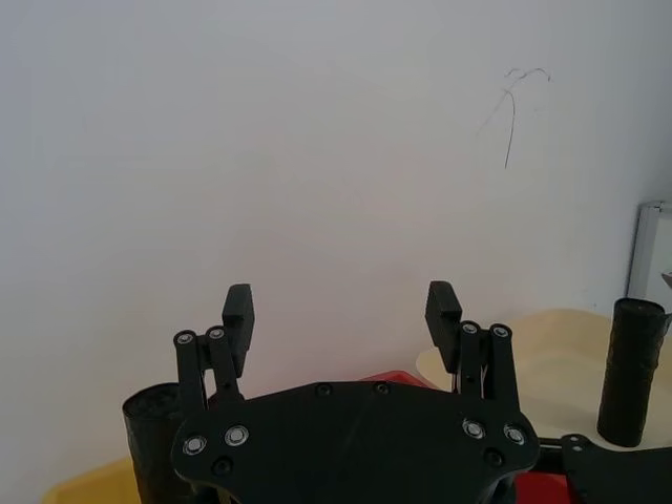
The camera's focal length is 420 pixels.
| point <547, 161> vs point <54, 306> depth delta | 30.1 centimeters |
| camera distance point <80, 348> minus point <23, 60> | 5.6 centimeters |
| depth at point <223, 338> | 15.0 centimeters |
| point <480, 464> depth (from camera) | 9.3 centimeters |
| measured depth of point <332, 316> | 51.7 centimeters |
